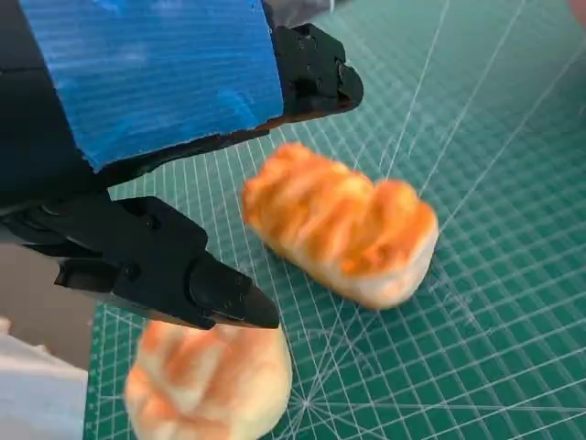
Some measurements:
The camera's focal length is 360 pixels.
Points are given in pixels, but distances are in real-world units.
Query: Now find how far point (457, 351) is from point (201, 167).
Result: Close to 0.222 metres.
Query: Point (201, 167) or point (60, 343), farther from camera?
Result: Point (201, 167), by depth.
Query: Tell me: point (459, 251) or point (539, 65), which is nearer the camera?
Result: Point (459, 251) sits closer.
